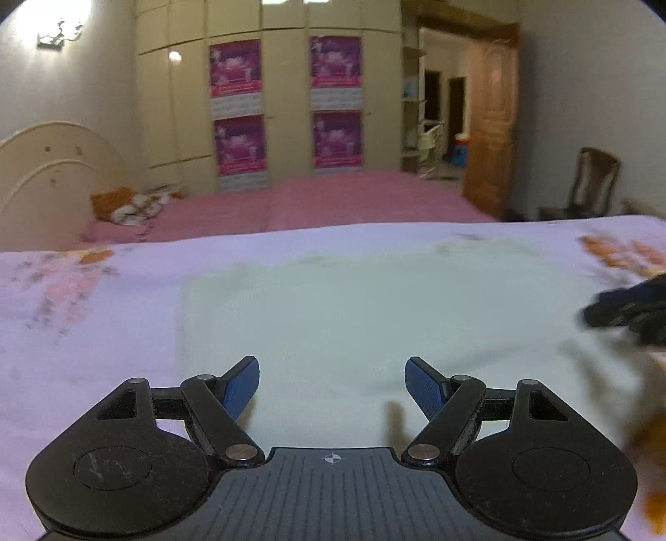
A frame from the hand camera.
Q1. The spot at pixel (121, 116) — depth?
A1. Around 1.463 m.

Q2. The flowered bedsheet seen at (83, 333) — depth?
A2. Around 0.202 m.

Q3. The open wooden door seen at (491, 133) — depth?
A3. Around 2.545 m.

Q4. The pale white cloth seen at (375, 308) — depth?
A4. Around 0.240 m.

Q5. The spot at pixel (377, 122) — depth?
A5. Around 2.185 m.

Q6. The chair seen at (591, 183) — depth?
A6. Around 1.678 m.

